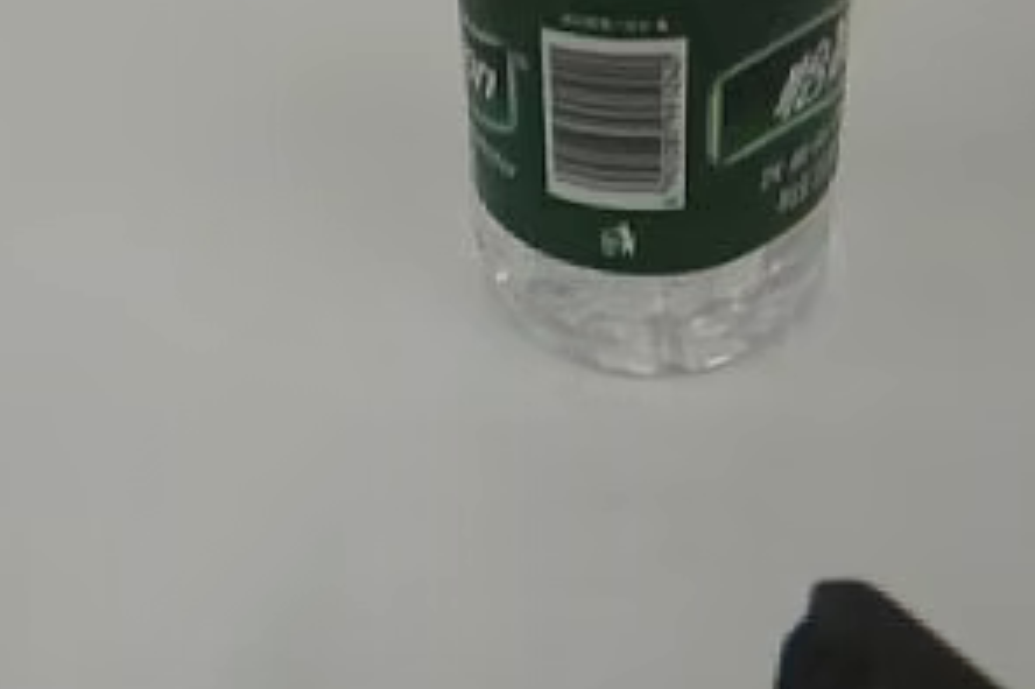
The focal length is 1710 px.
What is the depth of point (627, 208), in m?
0.261
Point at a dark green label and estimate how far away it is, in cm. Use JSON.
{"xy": [652, 124], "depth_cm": 25.0}
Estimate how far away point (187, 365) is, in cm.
29.7
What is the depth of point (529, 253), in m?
0.278
